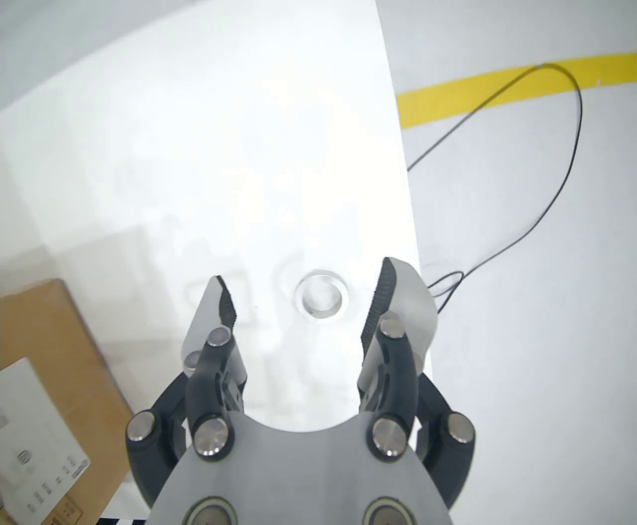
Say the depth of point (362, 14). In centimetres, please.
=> 16.4 centimetres
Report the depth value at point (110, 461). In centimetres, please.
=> 23.1 centimetres
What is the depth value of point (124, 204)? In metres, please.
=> 0.205 metres
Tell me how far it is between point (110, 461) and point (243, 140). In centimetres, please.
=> 34.7 centimetres
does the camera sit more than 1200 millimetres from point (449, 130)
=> no
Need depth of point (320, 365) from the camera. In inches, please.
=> 9.9 inches
